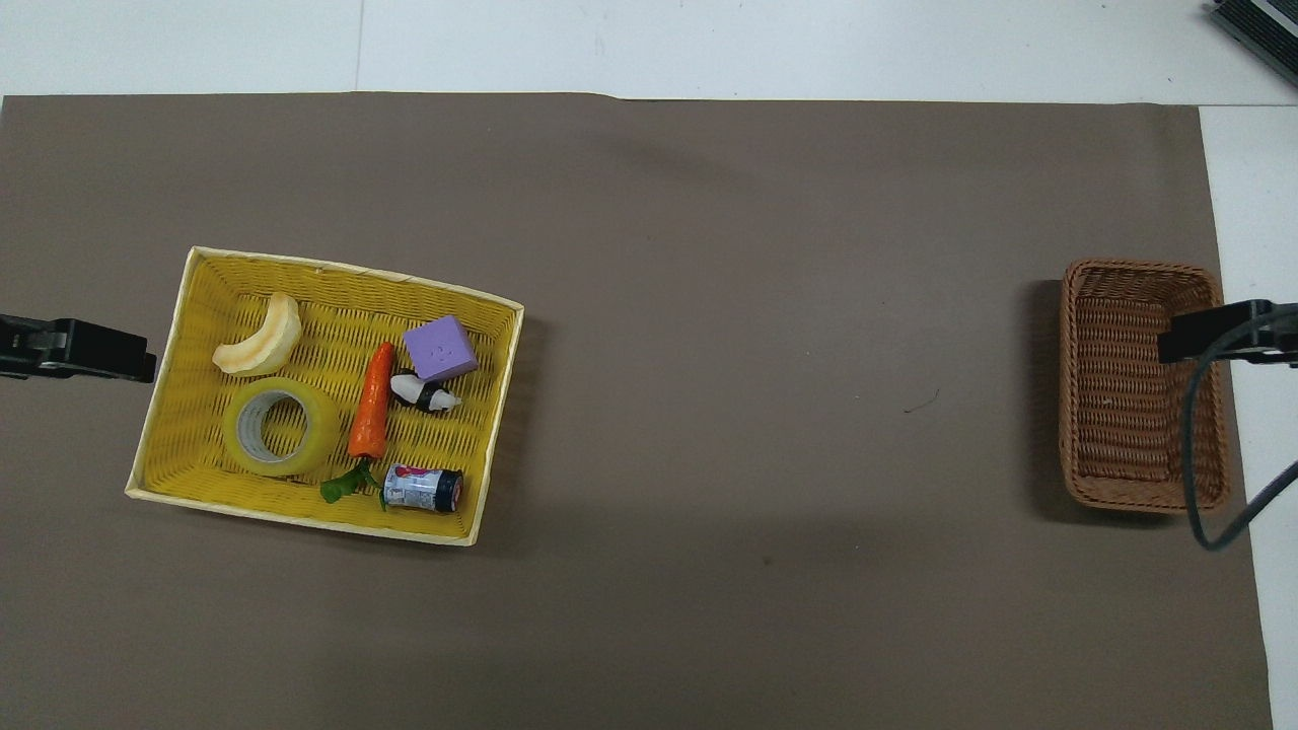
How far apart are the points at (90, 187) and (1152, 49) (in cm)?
143.7
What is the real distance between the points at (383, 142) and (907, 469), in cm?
79.9
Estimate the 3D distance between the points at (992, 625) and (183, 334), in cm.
102.4
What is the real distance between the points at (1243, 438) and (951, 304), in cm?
39.9
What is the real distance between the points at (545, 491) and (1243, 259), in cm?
95.0
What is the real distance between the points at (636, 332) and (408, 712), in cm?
52.9
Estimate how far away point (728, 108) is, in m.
0.93
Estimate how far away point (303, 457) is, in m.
0.81
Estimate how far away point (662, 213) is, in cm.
90.8
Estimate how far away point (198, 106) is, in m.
0.93
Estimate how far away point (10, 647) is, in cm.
81.6
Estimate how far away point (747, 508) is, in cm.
85.6
